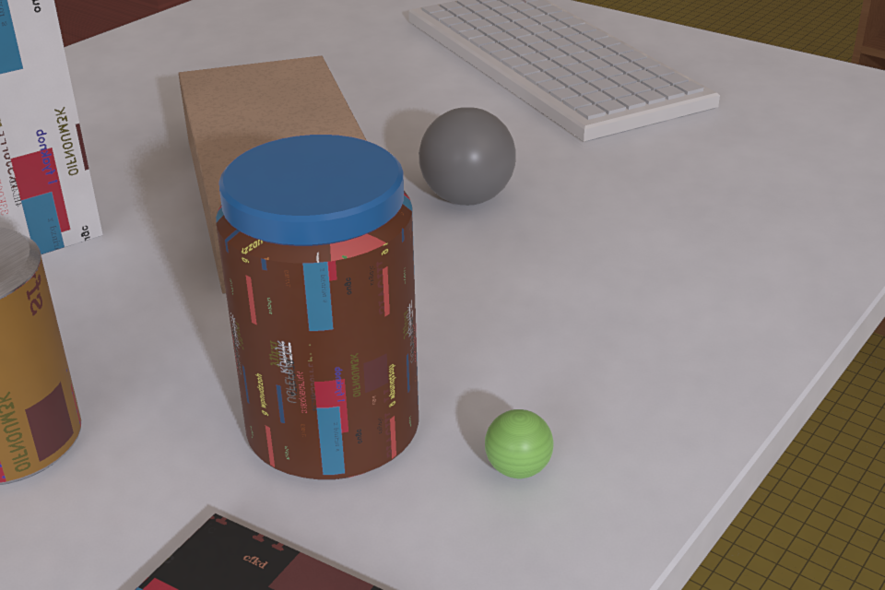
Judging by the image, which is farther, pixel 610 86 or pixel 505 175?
pixel 610 86

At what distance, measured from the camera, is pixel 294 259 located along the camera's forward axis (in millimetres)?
480

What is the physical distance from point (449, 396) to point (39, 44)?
0.325m

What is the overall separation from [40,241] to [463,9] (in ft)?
1.626

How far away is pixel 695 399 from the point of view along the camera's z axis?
0.605 metres

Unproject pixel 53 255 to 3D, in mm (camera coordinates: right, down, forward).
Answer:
(-254, -26, 737)

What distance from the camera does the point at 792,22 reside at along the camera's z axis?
144.97 inches

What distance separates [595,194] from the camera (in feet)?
2.612

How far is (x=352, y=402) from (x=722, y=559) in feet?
4.458

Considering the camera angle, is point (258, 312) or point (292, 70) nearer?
point (258, 312)

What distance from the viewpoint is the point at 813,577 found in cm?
171.4

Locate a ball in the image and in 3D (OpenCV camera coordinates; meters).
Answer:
(519,443), at (0.036, 0.071, 0.535)

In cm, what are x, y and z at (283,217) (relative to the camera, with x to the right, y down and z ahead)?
(-6.7, -3.3, 47.4)

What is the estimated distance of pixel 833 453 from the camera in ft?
6.386

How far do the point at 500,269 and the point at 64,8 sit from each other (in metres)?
1.534

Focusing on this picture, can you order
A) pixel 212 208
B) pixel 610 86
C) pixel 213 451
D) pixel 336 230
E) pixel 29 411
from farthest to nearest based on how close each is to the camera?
pixel 610 86
pixel 212 208
pixel 213 451
pixel 29 411
pixel 336 230

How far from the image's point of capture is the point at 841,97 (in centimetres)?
93.0

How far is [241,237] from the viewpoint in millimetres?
491
